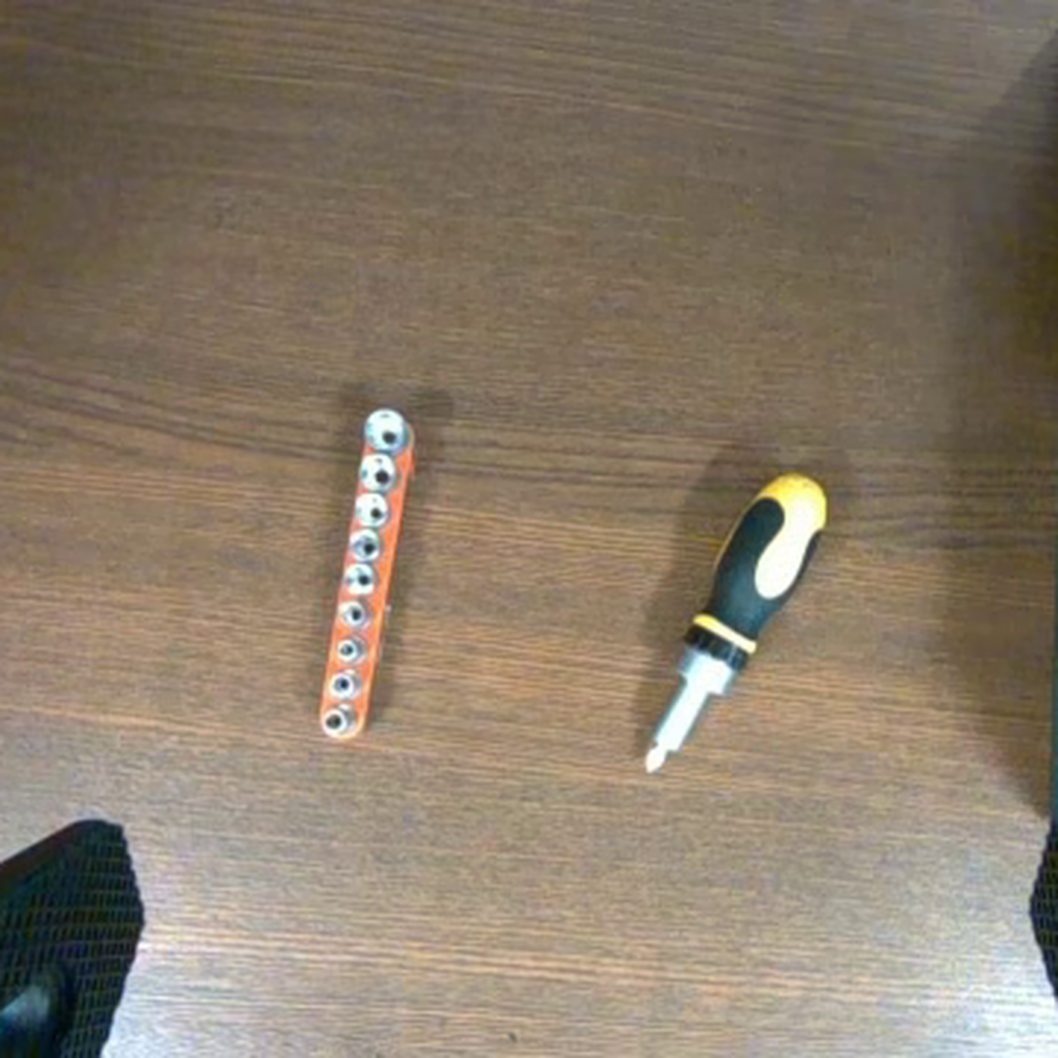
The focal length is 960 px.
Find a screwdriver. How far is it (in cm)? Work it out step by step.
Pixel: (771, 545)
Edges: (646, 763), (808, 480)
Size in the image = sqrt((808 - 646)**2 + (763 - 480)**2) = 326 px
Real size ~ 11.8 cm
Distance from the camera = focal length * real size / size in the image = 960 * 11.8 / 326 = 34.7 cm
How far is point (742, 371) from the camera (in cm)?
38.3
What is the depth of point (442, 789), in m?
0.349
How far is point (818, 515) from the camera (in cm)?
34.6
